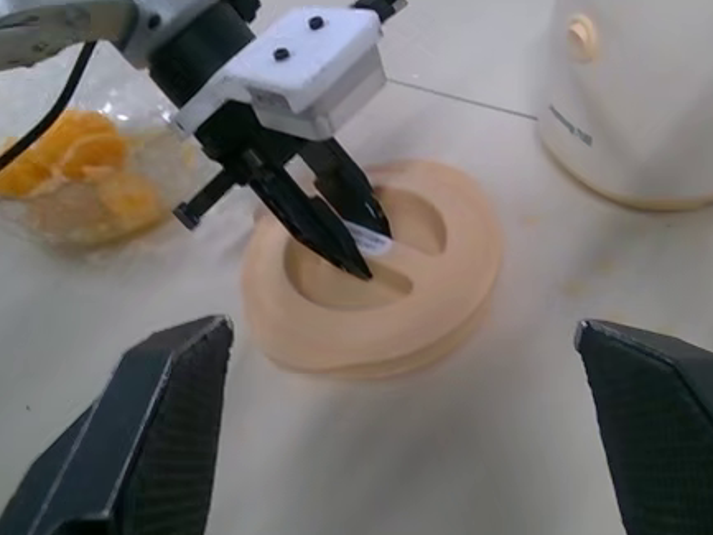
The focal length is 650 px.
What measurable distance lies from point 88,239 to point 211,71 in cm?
18.0

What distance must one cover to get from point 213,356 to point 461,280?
8.92 inches

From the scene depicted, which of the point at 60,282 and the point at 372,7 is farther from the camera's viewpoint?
the point at 60,282

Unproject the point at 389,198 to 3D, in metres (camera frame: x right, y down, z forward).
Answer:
(0.017, -0.036, 0.347)

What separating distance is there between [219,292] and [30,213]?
129 mm

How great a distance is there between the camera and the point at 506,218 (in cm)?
35.2

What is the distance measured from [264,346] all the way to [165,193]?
0.14 meters

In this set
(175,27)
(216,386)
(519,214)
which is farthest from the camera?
(519,214)

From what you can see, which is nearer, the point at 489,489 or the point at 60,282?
the point at 489,489

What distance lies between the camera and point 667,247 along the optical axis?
32.0 cm

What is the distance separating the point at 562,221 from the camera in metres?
0.34

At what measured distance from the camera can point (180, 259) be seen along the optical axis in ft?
1.22

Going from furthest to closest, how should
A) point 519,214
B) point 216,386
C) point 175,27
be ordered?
point 519,214, point 175,27, point 216,386

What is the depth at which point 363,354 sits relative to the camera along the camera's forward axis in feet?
0.96

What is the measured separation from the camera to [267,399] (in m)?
0.30

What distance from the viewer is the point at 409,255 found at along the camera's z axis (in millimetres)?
315

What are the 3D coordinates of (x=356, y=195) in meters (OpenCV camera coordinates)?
(0.000, -0.036, 0.327)

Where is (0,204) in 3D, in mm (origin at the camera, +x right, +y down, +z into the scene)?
(-204, -36, 364)

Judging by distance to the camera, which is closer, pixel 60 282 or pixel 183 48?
pixel 183 48

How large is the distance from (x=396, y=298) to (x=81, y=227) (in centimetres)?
20.5

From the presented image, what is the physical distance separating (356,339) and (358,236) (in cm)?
5.5

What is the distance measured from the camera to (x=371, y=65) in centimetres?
23.8

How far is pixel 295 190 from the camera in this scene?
0.30m
